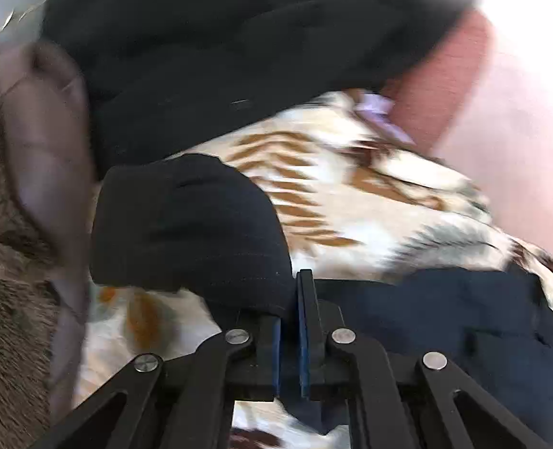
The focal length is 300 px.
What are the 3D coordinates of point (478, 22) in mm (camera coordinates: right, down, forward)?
(297, -296, 281)

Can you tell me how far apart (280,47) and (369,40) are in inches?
4.73

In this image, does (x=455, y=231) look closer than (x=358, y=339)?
No

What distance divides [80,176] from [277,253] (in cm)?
18.6

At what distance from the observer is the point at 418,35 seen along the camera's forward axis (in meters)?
0.310

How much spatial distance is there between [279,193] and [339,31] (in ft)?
0.749

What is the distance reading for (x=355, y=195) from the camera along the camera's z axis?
0.332 metres

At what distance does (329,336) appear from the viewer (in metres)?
0.085

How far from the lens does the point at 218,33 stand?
0.287 meters

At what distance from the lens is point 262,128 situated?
32.3 centimetres

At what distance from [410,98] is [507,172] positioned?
0.626 ft

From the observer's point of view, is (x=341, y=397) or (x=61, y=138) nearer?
(x=341, y=397)

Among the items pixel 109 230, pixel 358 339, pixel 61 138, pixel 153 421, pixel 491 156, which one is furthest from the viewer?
pixel 491 156

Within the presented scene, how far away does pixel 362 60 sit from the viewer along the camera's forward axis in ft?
1.069

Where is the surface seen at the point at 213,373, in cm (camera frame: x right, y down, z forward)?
(-1.7, 4.0, 7.1)

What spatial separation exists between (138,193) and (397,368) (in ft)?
0.421

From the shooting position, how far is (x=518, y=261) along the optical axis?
372 mm

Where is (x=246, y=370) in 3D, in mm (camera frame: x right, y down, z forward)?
(-9, 42, 78)

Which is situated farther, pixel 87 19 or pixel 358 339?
pixel 87 19

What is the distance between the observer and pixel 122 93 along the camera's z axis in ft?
0.882

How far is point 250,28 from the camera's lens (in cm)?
29.5

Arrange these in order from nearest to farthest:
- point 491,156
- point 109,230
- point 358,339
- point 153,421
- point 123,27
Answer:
point 153,421
point 358,339
point 109,230
point 123,27
point 491,156

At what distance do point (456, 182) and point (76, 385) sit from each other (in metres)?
0.494
